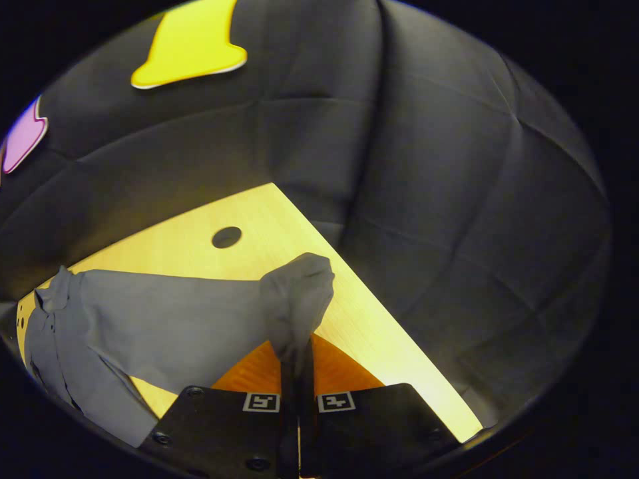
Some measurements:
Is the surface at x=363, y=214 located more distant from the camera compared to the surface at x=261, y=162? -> Yep.
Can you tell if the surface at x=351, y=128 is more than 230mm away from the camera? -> Yep.
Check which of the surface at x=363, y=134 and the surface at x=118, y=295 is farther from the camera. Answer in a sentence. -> That would be the surface at x=363, y=134.
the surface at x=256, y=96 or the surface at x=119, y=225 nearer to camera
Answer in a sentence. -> That's the surface at x=256, y=96.
